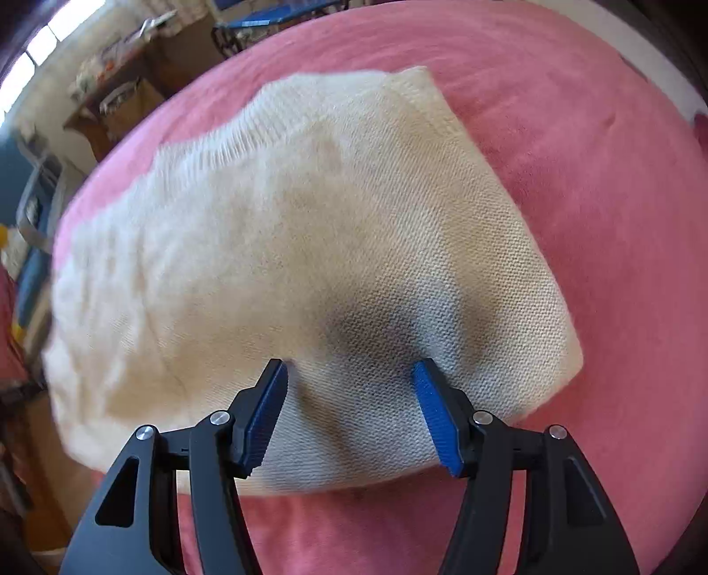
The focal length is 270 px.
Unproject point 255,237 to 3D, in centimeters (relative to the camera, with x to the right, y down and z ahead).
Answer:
(-5.4, -3.4, 14.6)

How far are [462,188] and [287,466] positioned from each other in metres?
0.16

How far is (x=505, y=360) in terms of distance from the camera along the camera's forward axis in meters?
0.10

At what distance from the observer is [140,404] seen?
13.8cm

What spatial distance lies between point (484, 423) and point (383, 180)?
122 millimetres

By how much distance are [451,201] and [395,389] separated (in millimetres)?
93

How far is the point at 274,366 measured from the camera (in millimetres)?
107

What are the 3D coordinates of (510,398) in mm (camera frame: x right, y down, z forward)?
(67, 43, 96)

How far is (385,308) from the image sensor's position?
0.392ft

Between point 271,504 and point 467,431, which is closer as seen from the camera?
point 467,431

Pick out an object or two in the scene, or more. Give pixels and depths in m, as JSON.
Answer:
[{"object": "cream knitted garment", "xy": [310, 248], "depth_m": 0.136}]

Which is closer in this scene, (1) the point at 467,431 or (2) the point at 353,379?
(1) the point at 467,431

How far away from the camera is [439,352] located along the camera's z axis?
11.0cm

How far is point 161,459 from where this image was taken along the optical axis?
2.31 inches

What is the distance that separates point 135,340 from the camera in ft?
0.48

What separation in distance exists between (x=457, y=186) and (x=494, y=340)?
0.257 feet

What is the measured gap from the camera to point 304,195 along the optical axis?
14.5 cm

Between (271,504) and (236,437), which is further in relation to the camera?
(271,504)
